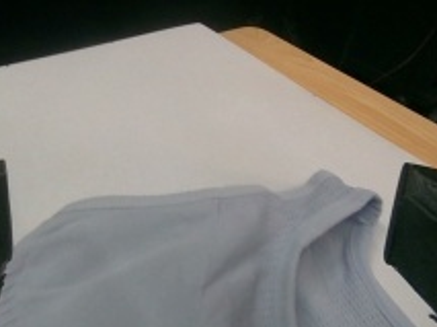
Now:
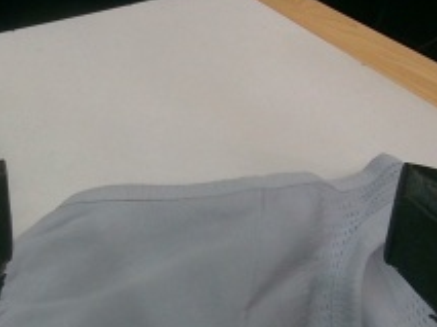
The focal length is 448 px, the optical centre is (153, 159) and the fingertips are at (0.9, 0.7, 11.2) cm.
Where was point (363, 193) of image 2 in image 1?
[302, 201]
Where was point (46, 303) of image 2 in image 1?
[47, 289]
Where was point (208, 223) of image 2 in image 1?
[174, 224]
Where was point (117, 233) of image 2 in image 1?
[103, 234]
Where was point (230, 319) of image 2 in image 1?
[190, 296]
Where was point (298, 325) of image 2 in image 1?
[245, 302]
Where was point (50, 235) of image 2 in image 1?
[48, 237]
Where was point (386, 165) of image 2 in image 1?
[323, 179]
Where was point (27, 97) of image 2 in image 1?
[21, 125]
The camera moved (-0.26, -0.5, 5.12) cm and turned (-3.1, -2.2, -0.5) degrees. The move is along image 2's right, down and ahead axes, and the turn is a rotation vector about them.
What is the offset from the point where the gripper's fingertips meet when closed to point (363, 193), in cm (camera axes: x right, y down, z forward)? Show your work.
Match in image 1: (302, 201)
Lens distortion: small
Corrected for the turn = (302, 201) rotated by (3.1, 2.2, 0.5) degrees = (320, 178)
Disparity in x = 320 - 363 = -43 px
Pixels from centre = 320 - 153 = 167 px
Depth = (focal length * move right - pixels from centre * move ahead) / disparity = (448 * (-0.26) - 167 * 5.12) / (-43) = (-116.48 - 855.04) / (-43) = -971.52 / (-43) = 22.6 cm
Right of the camera = (x - centre x) * depth / focal length = (363 - 153) * 22.6 / 448 = 10.6 cm
Down from the camera = (y - centre y) * depth / focal length = (193 - 159) * 22.6 / 448 = 1.7 cm
From the fingertips = (right, down, depth) - fingertips = (10.6, 1.7, 22.6) - (0.9, 0.7, 11.2) = (9.7, 1.0, 11.4) cm
If I closed now, would that point be between the fingertips? no
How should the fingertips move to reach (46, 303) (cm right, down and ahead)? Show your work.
Match in image 1: (47, 289)
Lens distortion: small
Corrected for the turn = (47, 289) rotated by (3.1, 2.2, 0.5) degrees = (65, 261)
Disparity in y = 261 - 303 = -42 px
Pixels from centre = 261 - 159 = 102 px
Depth = (focal length * move down - pixels from centre * move ahead) / disparity = (448 * (-0.5) - 102 * 5.12) / (-42) = (-224 - 522.24) / (-42) = -746.24 / (-42) = 17.8 cm
Right of the camera = (x - centre x) * depth / focal length = (46 - 153) * 17.8 / 448 = -4.3 cm
Down from the camera = (y - centre y) * depth / focal length = (303 - 159) * 17.8 / 448 = 5.7 cm
From the fingertips = (right, down, depth) - fingertips = (-4.3, 5.7, 17.8) - (0.9, 0.7, 11.2) = (-5.2, 5.0, 6.6) cm
If I closed now, would that point be between the fingertips? no
